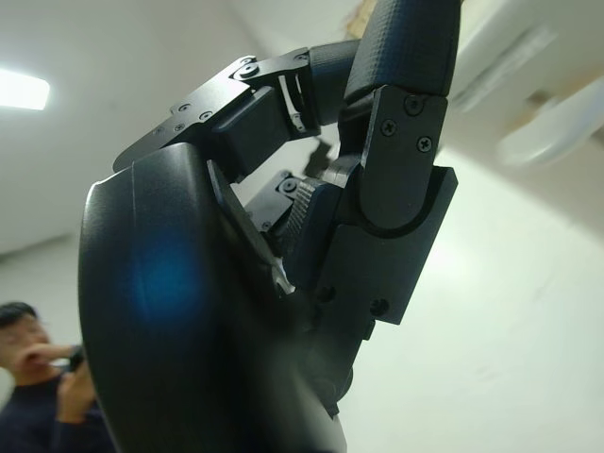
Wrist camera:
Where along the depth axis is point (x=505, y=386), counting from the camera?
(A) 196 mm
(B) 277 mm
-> A
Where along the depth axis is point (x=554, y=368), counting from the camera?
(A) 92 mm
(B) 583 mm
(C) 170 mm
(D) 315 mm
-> C
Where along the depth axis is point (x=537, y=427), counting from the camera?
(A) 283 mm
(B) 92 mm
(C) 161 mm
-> C
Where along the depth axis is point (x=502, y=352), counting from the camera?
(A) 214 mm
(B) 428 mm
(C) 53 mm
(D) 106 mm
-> A
